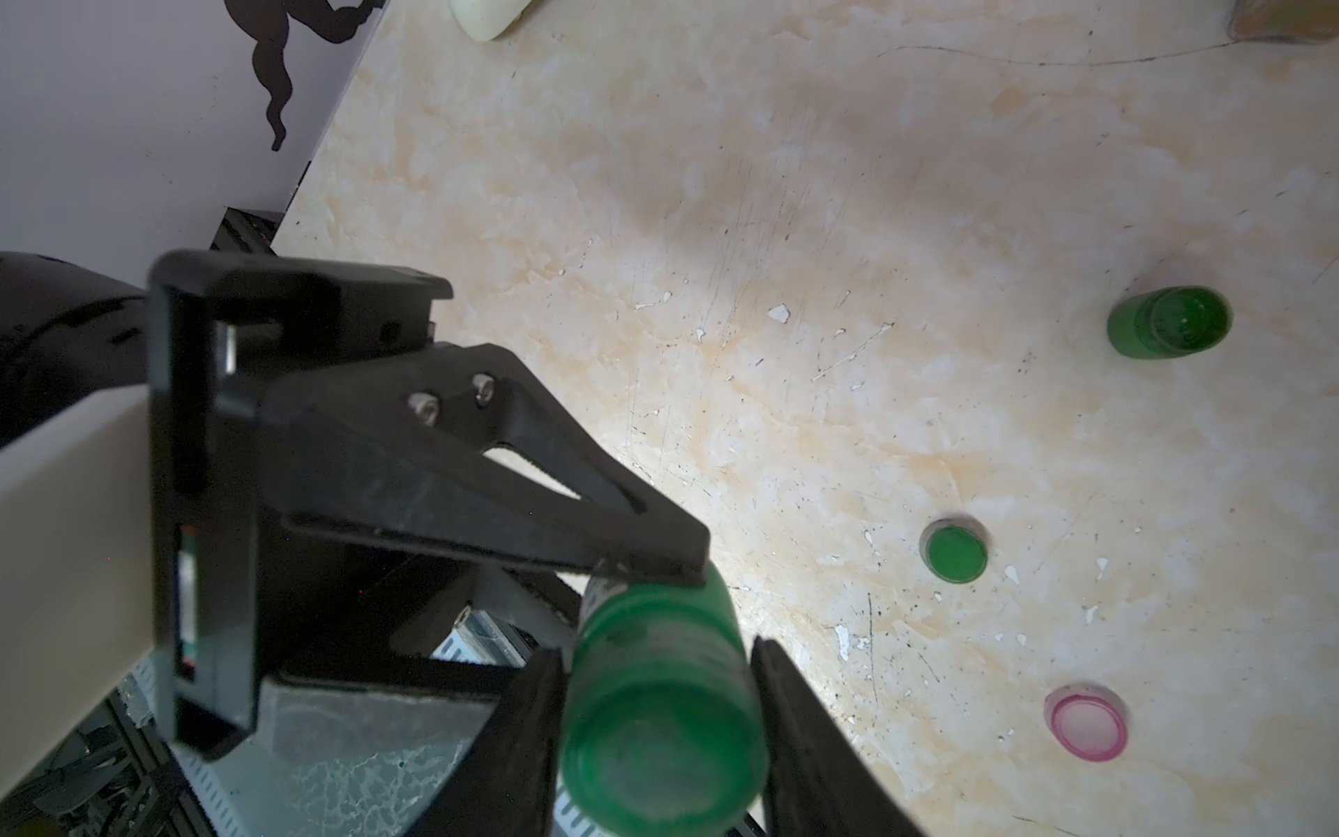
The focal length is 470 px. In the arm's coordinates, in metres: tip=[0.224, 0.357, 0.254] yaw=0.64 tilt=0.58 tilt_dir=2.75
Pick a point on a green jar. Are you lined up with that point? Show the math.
Green jar: pixel (662, 757)
Where the gripper would land: (655, 670)
Offset right in the image ≈ 0.009 m
Offset up in the image ≈ 0.000 m
Image right, in the arm's axes = (cos(yaw), sin(yaw)) = (cos(0.64), sin(0.64)) = (0.802, 0.597)
Image up, in the arm's axes = (-sin(yaw), cos(yaw)) = (-0.597, 0.802)
Move = offset right × image right + offset up × image up = 0.009 × (0.802, 0.597) + 0.000 × (-0.597, 0.802) = (0.007, 0.005) m
Target = tip + move = (0.224, 0.357) + (0.007, 0.005) = (0.231, 0.362) m
Distance to move = √(0.007² + 0.005²) = 0.009 m
Lined up (within 0.02 m)? 0.009 < 0.02, so yes
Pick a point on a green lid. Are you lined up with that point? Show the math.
Green lid: pixel (955, 550)
Where the gripper would land: (655, 670)
Offset right in the image ≈ 0.108 m
Offset up in the image ≈ -0.023 m (measured parallel to the ground, though from here the point appears above the landing spot)
Image right, in the arm's axes = (cos(yaw), sin(yaw)) = (cos(0.64), sin(0.64)) = (0.802, 0.597)
Image up, in the arm's axes = (-sin(yaw), cos(yaw)) = (-0.597, 0.802)
Move = offset right × image right + offset up × image up = 0.108 × (0.802, 0.597) + (-0.023) × (-0.597, 0.802) = (0.100, 0.046) m
Target = tip + move = (0.224, 0.357) + (0.100, 0.046) = (0.324, 0.403) m
Distance to move = √(0.100² + 0.046²) = 0.110 m
Lined up (within 0.02 m)? 0.110 ≥ 0.02, so no
